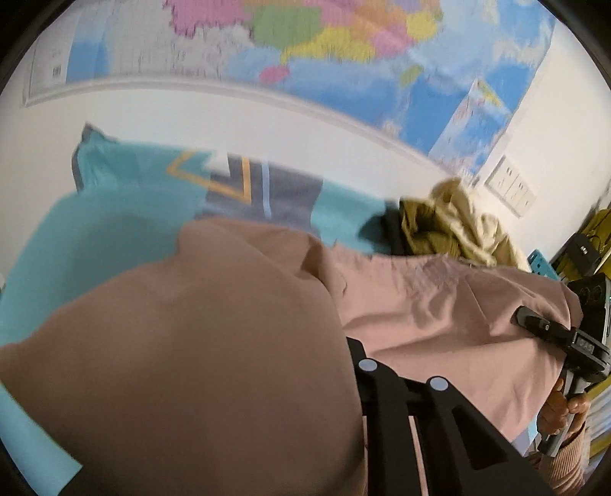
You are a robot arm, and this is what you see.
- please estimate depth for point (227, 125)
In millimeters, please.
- About 285 millimeters.
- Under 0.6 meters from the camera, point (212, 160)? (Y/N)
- Y.
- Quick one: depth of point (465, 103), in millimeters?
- About 262 millimeters.
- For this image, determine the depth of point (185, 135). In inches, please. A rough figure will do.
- About 11 inches.
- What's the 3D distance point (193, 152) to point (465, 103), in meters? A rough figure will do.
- About 0.46 meters.
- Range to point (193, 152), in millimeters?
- About 292 millimeters.
